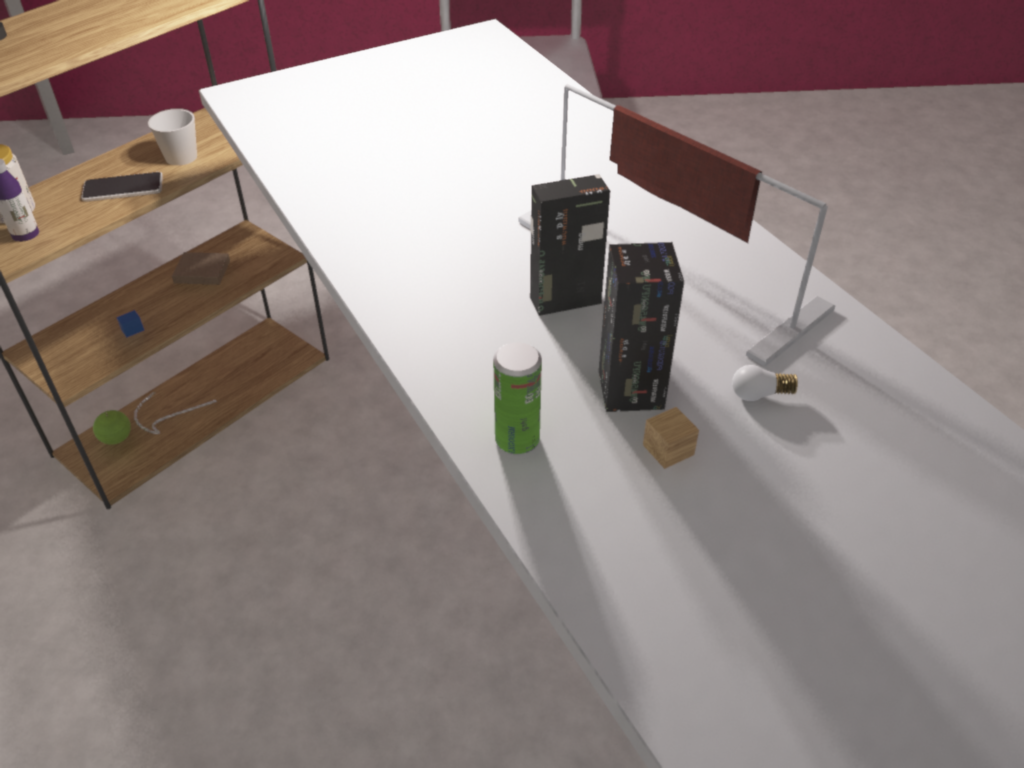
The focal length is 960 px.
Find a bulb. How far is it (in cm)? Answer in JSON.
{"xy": [762, 383], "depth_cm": 114.9}
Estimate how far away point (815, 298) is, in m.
1.301
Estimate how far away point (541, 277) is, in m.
1.249
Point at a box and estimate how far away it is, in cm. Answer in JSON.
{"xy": [639, 325], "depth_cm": 106.9}
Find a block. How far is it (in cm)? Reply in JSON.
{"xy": [670, 437], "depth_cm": 107.6}
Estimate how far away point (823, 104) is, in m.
3.476
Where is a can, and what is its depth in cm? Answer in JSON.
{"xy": [517, 397], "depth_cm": 104.5}
